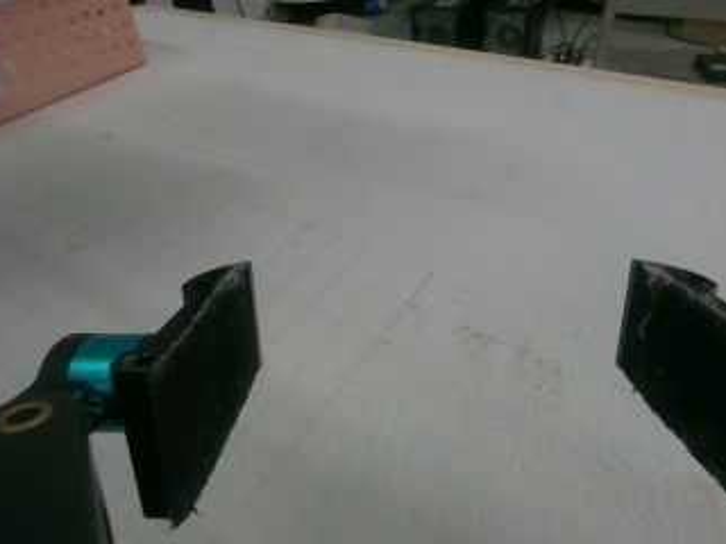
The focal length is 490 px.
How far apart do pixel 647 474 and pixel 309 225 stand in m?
0.192

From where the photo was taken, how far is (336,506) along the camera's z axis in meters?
0.161

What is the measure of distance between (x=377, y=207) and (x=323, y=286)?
67 millimetres

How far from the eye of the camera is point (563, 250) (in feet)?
0.787

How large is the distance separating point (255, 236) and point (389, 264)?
7.7 cm

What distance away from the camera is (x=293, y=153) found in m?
0.335

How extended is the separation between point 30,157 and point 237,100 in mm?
155

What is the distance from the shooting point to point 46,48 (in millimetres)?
418

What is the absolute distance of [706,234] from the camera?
24.0 cm

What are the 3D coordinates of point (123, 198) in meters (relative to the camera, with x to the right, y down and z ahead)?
(-0.148, -0.046, 0.312)

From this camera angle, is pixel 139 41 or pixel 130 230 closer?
pixel 130 230

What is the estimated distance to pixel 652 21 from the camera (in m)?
2.288

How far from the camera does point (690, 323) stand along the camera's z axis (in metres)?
0.076

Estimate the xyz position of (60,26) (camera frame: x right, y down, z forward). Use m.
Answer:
(-0.251, -0.204, 0.418)

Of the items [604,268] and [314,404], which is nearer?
[314,404]

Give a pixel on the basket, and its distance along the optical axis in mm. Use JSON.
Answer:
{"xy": [55, 55], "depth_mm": 425}

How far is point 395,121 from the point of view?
355mm

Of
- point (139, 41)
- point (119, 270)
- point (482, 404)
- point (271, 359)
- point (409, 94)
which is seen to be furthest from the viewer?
point (139, 41)
